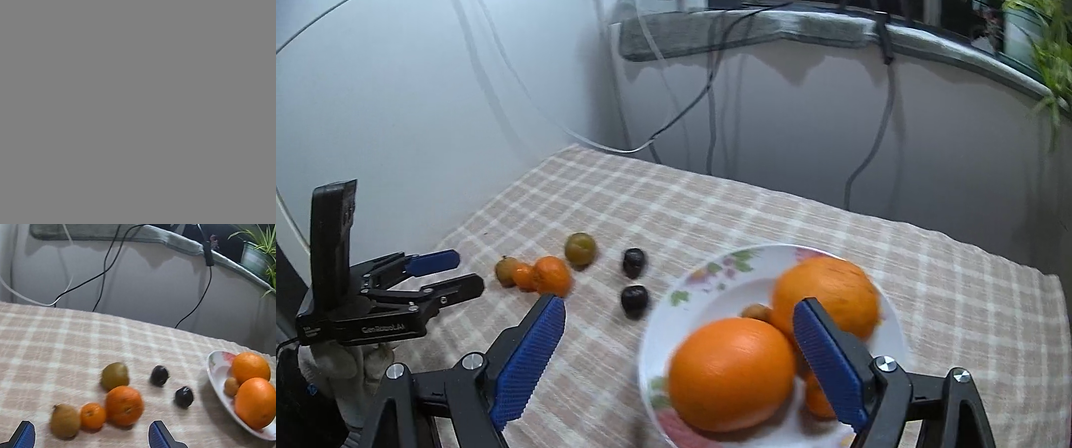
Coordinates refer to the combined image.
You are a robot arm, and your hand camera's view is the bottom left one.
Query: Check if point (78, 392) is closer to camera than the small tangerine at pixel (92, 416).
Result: No.
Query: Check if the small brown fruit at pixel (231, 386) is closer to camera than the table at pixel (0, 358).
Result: No.
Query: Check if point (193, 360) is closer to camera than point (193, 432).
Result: No.
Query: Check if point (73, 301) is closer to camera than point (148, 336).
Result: No.
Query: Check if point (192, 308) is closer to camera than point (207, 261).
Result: No.
